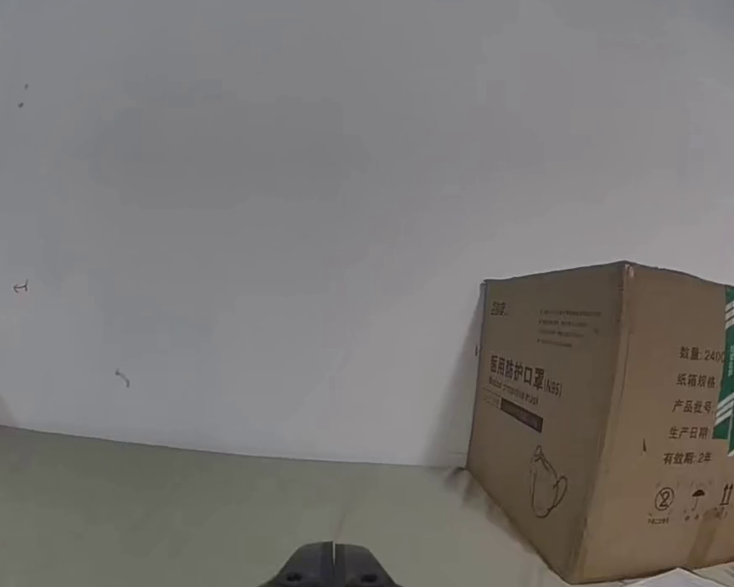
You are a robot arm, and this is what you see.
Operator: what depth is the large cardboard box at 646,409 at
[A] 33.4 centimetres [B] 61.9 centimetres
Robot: [B] 61.9 centimetres
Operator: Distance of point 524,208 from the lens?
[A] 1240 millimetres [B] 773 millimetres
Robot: [A] 1240 millimetres
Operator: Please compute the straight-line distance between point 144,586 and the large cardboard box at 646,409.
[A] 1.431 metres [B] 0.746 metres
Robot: [B] 0.746 metres
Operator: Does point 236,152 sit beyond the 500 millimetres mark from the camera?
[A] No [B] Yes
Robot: [B] Yes
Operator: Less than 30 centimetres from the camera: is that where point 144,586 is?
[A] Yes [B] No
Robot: [B] No
